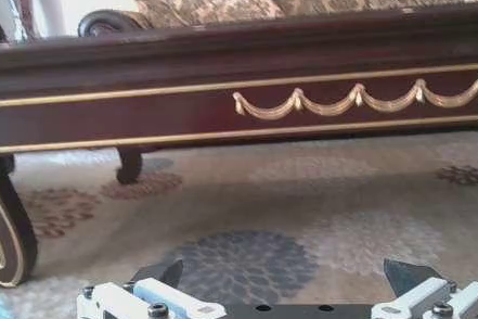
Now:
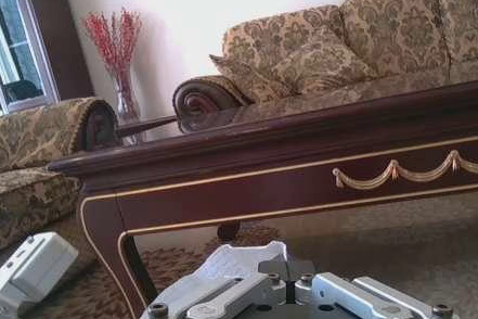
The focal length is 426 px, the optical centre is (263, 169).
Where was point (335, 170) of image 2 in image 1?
[236, 94]
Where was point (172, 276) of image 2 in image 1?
[60, 216]
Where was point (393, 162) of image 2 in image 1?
[298, 91]
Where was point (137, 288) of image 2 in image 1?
[6, 219]
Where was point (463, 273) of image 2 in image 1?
[358, 222]
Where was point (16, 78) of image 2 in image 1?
out of view
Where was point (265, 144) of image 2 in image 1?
[161, 58]
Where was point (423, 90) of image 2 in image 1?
[335, 14]
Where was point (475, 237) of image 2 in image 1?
[374, 191]
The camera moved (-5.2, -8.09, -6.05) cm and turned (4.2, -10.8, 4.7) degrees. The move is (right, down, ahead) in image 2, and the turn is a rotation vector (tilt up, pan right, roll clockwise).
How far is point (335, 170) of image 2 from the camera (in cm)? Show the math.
Match in image 1: (236, 94)
Lens distortion: small
Corrected for the turn = (236, 94) rotated by (-4.2, 10.8, -4.7) degrees = (312, 125)
Shift in y = 125 - 170 = -45 px
Pixels from centre = 125 - 169 = -44 px
Depth = (focal length * move down - pixels from centre * move ahead) / shift = (426 * (-8.09) - (-44) * (-6.05)) / (-45) = (-3446.34 - 266.2) / (-45) = -3712.54 / (-45) = 82.5 cm
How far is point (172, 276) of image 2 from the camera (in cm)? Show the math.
Match in image 1: (60, 216)
Lens distortion: small
Corrected for the turn = (60, 216) rotated by (-4.2, 10.8, -4.7) degrees = (155, 256)
Shift in y = 256 - 276 = -20 px
Pixels from centre = 256 - 169 = 87 px
Depth = (focal length * move down - pixels from centre * move ahead) / shift = (426 * (-8.09) - 87 * (-6.05)) / (-20) = (-3446.34 - (-526.35)) / (-20) = -2919.99 / (-20) = 146.0 cm
